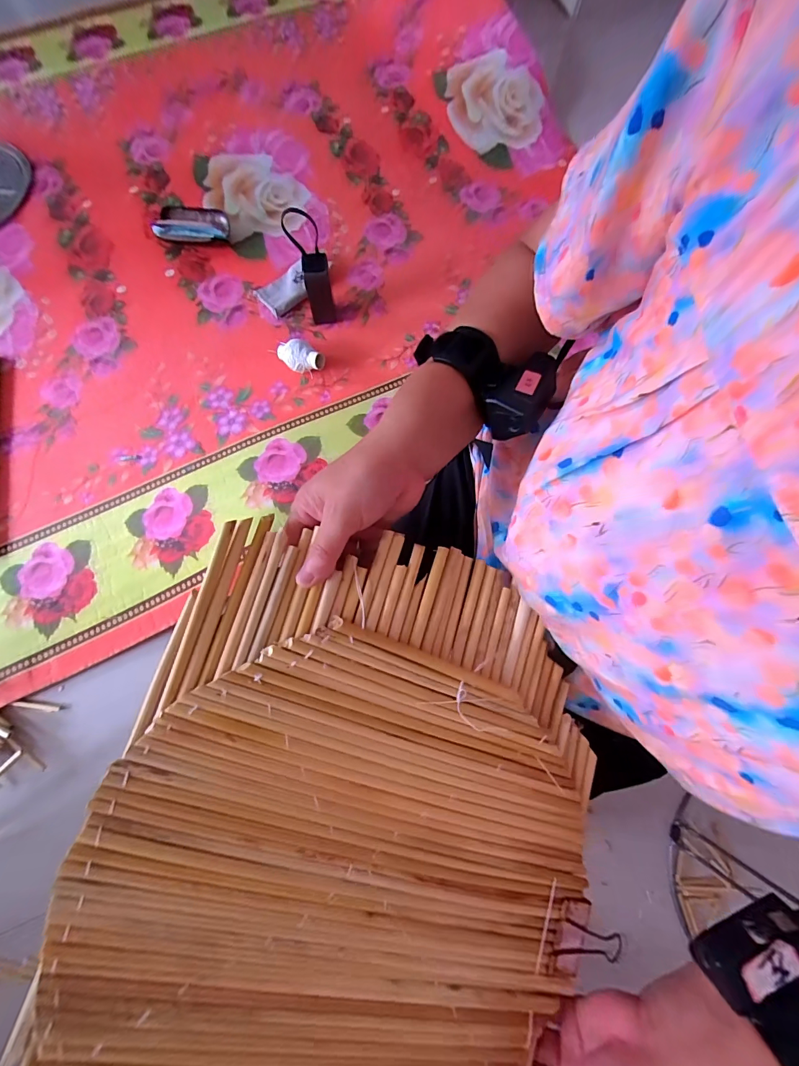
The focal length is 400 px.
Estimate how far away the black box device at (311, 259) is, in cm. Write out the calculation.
Edge pixels: (291, 206), (332, 324)
Real size ≈ 23.7 cm
Apparent size = √((332 - 291)² + (324 - 206)²) = 125 px
Depth = focal length × real size / apparent size = 400 × 23.7 / 125 = 75.8 cm
